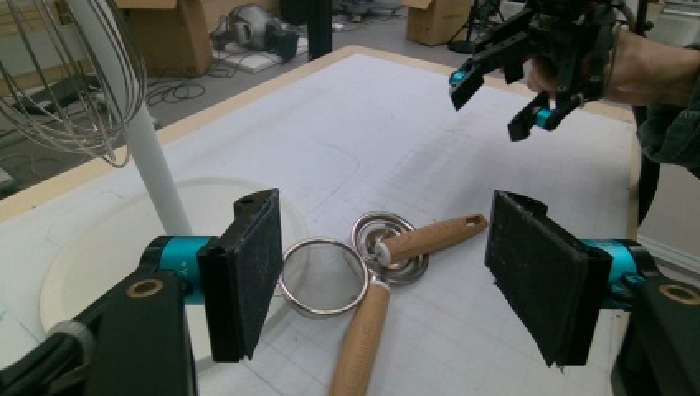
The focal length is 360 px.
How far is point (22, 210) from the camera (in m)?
0.353
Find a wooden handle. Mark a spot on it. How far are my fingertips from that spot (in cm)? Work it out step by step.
Where the fingertips would meet: at (383, 217), depth: about 11.2 cm
Wooden handle: at (364, 337), depth: about 23.8 cm
Forward = object depth - fingertip depth = 23.8 - 11.2 = 12.6 cm
Right of the fingertips: about -0.1 cm
Down from the fingertips: about 8.8 cm
Straight-line distance = sqrt(forward^2 + right^2 + down^2) = sqrt(12.6^2 + (-0.1)^2 + 8.8^2) = 15.4 cm
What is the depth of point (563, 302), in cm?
7.0
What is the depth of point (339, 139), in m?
0.474
